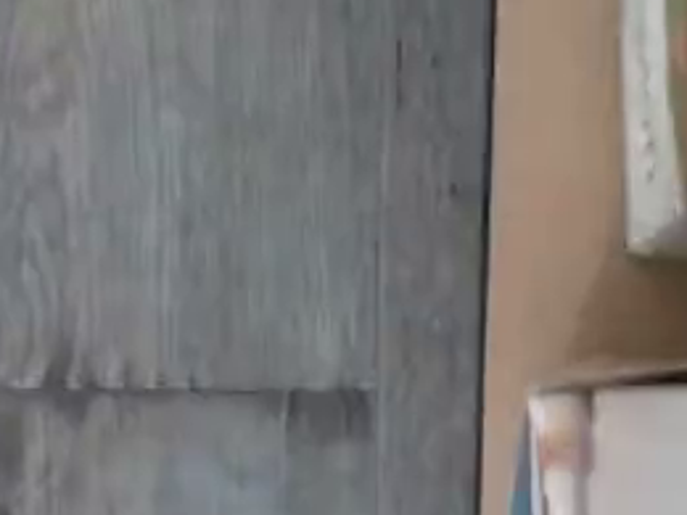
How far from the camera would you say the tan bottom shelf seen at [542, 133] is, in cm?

Around 33.5cm

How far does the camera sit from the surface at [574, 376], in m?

Around 0.329m

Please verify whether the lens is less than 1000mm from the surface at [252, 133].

Yes

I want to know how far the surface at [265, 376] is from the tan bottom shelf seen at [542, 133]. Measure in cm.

Around 11.5cm

